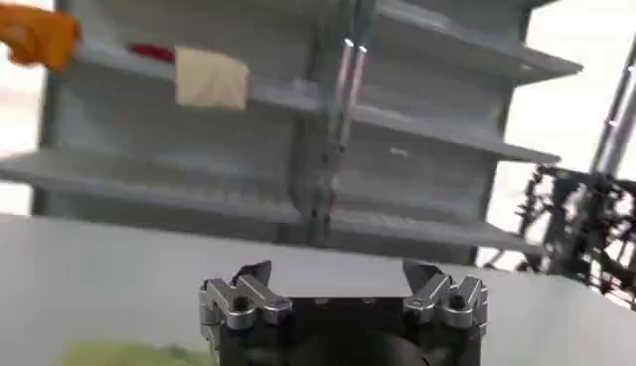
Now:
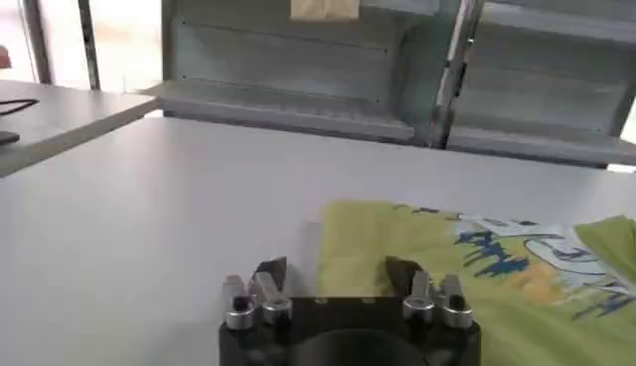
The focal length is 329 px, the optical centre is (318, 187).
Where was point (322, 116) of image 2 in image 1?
[208, 198]
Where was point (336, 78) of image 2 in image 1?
[235, 157]
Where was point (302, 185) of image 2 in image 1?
[87, 307]
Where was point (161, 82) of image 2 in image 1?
[35, 149]
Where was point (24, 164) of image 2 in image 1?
out of view
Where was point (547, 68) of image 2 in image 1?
[424, 159]
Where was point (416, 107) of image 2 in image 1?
[304, 192]
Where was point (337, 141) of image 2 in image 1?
[180, 239]
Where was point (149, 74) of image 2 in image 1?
[27, 138]
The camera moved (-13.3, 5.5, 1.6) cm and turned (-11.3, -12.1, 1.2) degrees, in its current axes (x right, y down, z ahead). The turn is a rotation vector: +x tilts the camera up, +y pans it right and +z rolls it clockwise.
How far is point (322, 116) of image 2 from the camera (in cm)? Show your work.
In image 1: (208, 198)
Lens distortion: small
Without the rotation = (208, 198) rotated by (11.3, 12.1, -1.2) degrees = (280, 135)
Shift in x = 280 − 322 = -42 px
Pixels from centre = 280 − 318 = -38 px
Depth = (focal length × move right − pixels from centre × move ahead) / shift = (329 × (-13.3) − (-38) × 1.6) / (-42) = (-4375.7 − (-60.8)) / (-42) = -4314.9 / (-42) = 102.7 cm
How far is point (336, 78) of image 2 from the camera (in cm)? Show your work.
In image 1: (235, 157)
Lens distortion: small
Without the rotation = (235, 157) rotated by (11.3, 12.1, -1.2) degrees = (303, 92)
Shift in x = 303 − 336 = -33 px
Pixels from centre = 303 − 318 = -15 px
Depth = (focal length × move right − pixels from centre × move ahead) / shift = (329 × (-13.3) − (-15) × 1.6) / (-33) = (-4375.7 − (-24)) / (-33) = -4351.7 / (-33) = 131.9 cm
